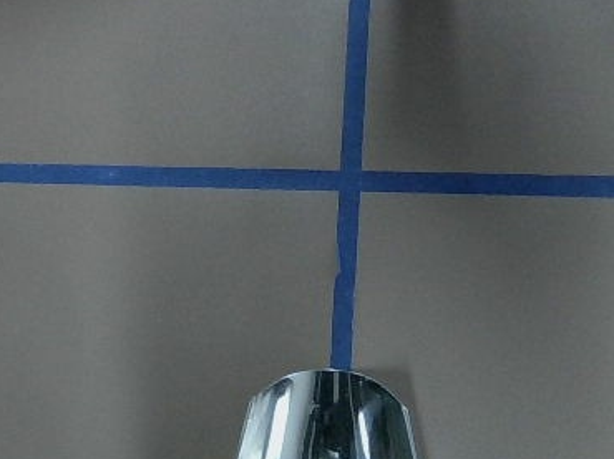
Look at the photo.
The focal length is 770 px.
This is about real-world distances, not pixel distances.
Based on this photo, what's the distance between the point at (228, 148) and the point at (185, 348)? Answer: 10.0 cm.
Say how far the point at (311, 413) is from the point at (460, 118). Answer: 15.3 cm.
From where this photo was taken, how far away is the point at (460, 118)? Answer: 36.3 cm.
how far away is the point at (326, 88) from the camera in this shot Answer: 37.2 cm.
